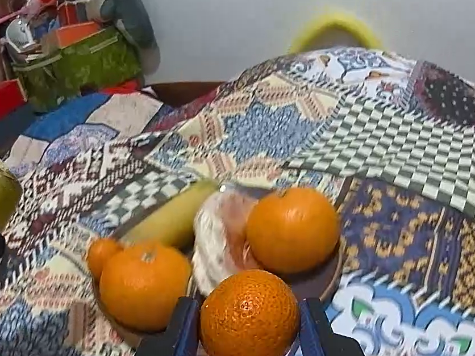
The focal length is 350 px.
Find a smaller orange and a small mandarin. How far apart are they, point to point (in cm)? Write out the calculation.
Smaller orange: at (103, 254), depth ≈ 23.9 cm
Small mandarin: at (250, 302), depth ≈ 11.1 cm
Difference in the image plane ≈ 10.4 cm
Depth difference = 23.9 − 11.1 = 12.8 cm
Distance = √(difference in the image plane² + depth difference²) = √(10.4² + 12.8²) = 16.5 cm
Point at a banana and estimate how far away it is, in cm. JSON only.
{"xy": [171, 217], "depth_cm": 28.3}
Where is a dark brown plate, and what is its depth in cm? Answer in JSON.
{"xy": [321, 282], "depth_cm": 23.1}
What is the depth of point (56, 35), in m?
1.20
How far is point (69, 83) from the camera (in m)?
1.33
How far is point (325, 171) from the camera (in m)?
0.35
